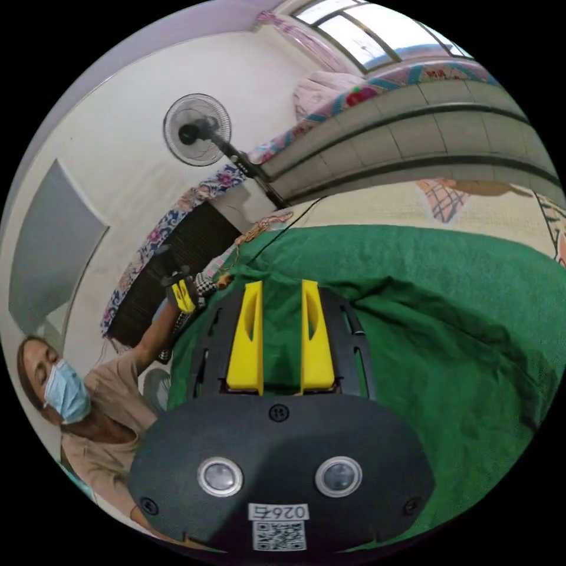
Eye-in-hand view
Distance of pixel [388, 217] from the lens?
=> Looks like 39.7 centimeters.
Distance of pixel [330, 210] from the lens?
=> Looks like 66.1 centimeters.
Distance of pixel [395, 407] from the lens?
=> Looks like 15.7 centimeters.
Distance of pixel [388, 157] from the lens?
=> Looks like 74.0 centimeters.
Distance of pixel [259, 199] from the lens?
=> Looks like 182.8 centimeters.
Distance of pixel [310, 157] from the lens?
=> Looks like 112.2 centimeters.
